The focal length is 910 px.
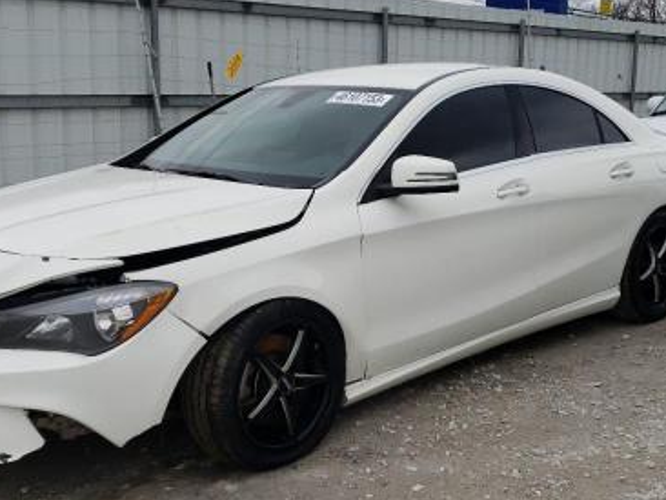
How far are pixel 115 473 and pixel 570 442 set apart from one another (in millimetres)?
1894

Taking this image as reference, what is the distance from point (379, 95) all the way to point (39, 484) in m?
2.25

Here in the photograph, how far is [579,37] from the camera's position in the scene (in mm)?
14812

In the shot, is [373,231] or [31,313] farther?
[373,231]

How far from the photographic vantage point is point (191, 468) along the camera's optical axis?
3.62 m

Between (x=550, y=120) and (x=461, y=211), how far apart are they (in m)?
1.07

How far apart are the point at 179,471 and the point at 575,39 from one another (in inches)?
503

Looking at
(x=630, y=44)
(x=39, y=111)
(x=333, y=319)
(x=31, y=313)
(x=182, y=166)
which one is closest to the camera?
(x=31, y=313)

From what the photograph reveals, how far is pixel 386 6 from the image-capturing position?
11385 mm

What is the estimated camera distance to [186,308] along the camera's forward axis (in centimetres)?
318

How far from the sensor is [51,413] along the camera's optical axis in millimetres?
3017

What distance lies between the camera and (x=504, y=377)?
4665mm

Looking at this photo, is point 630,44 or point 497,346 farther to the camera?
point 630,44

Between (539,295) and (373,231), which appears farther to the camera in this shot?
(539,295)

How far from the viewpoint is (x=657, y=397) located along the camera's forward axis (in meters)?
4.38

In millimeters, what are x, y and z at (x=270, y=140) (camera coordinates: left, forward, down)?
(291, 4262, -508)

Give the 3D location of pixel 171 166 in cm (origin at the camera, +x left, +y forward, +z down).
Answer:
(76, 435, -40)

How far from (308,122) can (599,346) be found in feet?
7.22

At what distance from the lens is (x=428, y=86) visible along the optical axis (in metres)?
4.29

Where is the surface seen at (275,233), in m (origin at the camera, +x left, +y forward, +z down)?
(0.22, 3.49, -0.06)

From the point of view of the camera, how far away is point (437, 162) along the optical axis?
379 centimetres

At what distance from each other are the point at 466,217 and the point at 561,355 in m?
1.31

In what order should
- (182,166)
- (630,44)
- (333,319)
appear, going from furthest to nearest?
(630,44)
(182,166)
(333,319)
